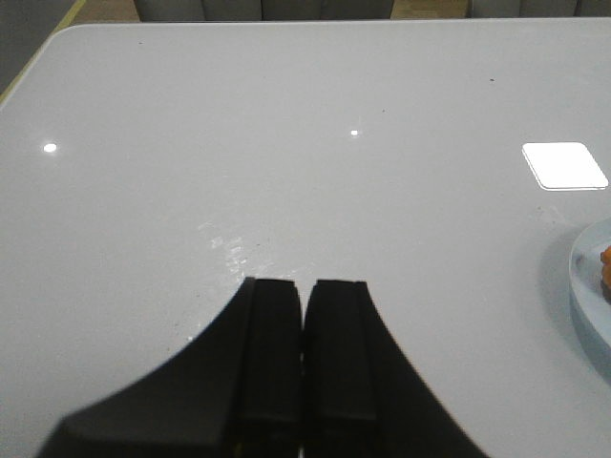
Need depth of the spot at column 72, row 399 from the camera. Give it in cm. approx. 33.5 cm
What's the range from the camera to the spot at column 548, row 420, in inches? approx. 12.7 in
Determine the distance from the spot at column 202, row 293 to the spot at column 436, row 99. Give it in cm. approx. 39.3 cm
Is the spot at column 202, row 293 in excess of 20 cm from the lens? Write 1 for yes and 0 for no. 1
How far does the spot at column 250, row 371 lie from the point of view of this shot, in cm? approx. 8.1 cm
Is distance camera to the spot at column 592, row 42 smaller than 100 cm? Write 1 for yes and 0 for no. 1
